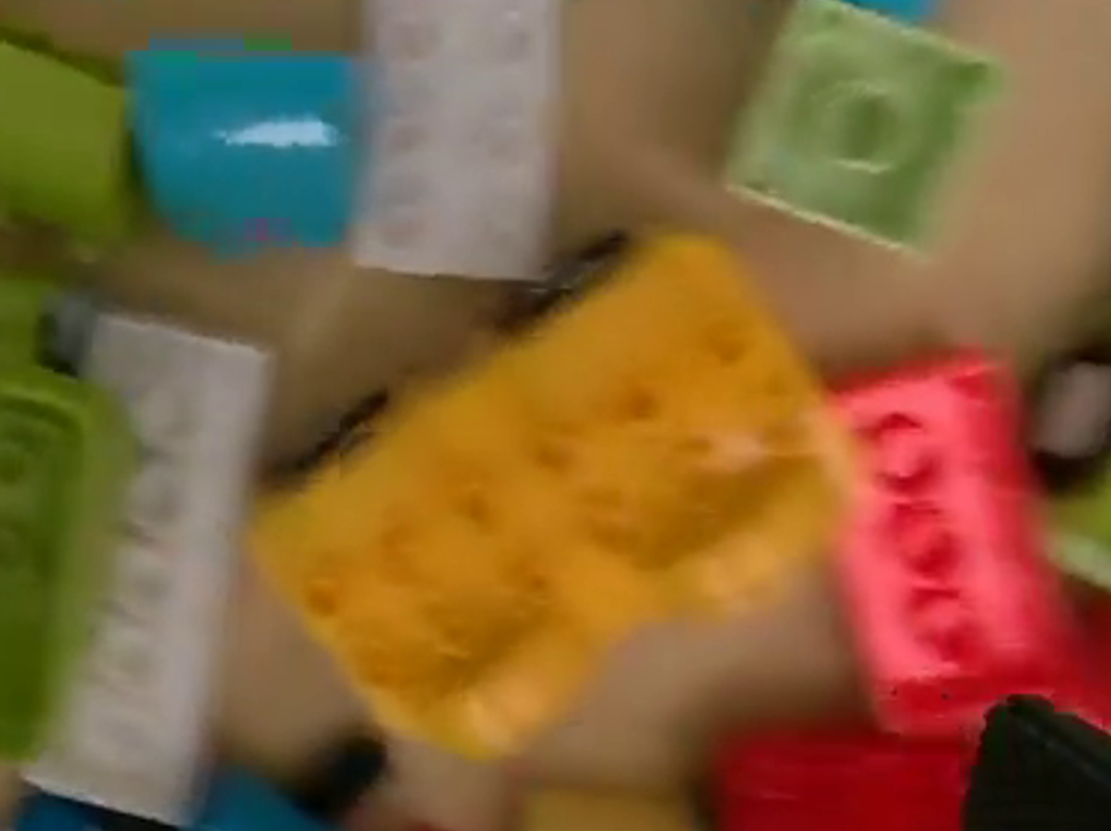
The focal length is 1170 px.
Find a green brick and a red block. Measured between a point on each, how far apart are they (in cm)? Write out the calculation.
Green brick: at (859, 120), depth ≈ 18.1 cm
Red block: at (960, 618), depth ≈ 20.6 cm
Difference across the image ≈ 8.8 cm
Depth difference = 20.6 - 18.1 = 2.5 cm
Total distance = sqrt(difference across the image^2 + depth difference^2) = sqrt(8.8^2 + 2.5^2) = 9.1 cm
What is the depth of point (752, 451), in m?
0.19
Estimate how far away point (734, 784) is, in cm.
20.9
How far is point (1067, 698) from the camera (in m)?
0.20
